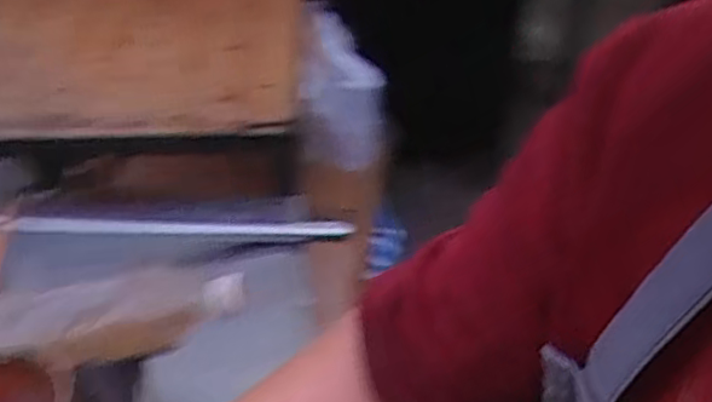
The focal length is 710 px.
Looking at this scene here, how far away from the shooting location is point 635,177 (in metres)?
0.24

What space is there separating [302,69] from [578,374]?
111.7 cm

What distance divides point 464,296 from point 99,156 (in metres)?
0.60

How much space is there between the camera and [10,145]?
0.77 meters

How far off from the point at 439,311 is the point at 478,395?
0.05 metres

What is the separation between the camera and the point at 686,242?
0.22 metres

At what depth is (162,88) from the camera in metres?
0.98

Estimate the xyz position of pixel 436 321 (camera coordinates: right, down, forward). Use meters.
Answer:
(0.037, 0.054, 0.320)

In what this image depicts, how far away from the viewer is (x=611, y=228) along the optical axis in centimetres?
25.1

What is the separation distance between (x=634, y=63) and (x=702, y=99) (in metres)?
0.03

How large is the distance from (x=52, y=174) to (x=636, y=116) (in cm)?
72.9

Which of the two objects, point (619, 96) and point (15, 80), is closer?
point (619, 96)

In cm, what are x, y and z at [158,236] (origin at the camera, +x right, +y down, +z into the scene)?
(-19.9, 3.6, 70.9)

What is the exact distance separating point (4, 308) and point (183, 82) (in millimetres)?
518

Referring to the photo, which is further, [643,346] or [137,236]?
[137,236]

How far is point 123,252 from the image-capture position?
2.328ft

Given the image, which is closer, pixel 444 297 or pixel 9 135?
pixel 444 297

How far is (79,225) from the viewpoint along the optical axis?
2.244ft

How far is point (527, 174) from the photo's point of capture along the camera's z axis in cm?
28.4

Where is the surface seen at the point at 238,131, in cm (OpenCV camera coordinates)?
(-13.1, -7.8, 78.6)

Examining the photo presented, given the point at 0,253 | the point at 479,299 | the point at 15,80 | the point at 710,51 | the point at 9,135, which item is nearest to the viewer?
the point at 710,51

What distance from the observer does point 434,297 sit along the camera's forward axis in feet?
1.05

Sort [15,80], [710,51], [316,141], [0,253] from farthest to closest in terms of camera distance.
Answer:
[316,141] → [15,80] → [0,253] → [710,51]
